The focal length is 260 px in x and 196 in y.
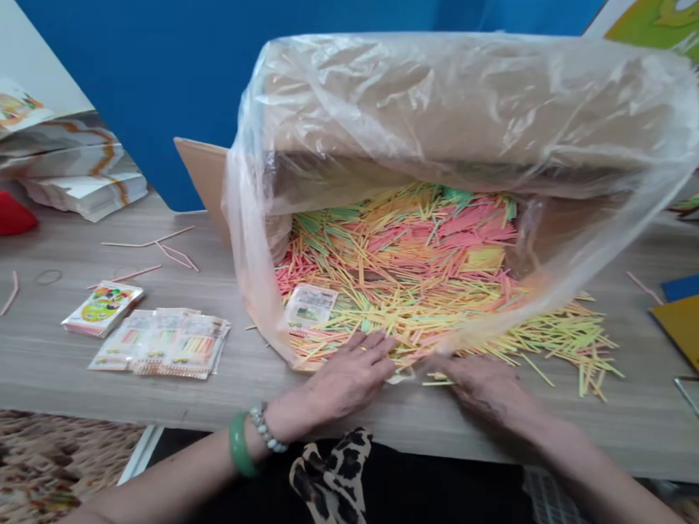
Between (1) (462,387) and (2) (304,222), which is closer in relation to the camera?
(1) (462,387)

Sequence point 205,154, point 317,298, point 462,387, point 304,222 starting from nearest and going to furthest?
point 205,154, point 462,387, point 317,298, point 304,222

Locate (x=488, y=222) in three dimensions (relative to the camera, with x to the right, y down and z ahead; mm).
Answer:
(235, -88, 483)

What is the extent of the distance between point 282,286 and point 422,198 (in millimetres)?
311

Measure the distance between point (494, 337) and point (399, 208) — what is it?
309mm

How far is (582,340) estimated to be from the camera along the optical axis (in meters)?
0.443

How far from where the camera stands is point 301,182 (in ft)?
0.920

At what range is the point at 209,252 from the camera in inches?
19.95

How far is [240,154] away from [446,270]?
14.87 inches

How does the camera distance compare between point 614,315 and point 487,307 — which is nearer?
point 487,307

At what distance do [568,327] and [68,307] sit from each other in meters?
0.833

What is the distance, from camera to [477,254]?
48.2 centimetres

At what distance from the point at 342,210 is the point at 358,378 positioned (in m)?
0.358

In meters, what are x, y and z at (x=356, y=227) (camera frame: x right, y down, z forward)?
(0.010, -0.080, 0.477)

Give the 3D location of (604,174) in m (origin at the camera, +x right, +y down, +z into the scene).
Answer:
(0.227, -0.103, 0.268)

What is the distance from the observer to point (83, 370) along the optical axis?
32.3 cm

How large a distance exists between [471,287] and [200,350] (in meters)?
0.443

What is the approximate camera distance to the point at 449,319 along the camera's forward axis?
40.1cm

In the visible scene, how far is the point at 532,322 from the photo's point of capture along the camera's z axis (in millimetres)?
458

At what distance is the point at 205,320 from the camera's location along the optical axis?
36.6 centimetres

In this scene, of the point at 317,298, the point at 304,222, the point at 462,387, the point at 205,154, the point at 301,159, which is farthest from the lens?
the point at 304,222

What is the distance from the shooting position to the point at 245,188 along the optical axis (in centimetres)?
27.0
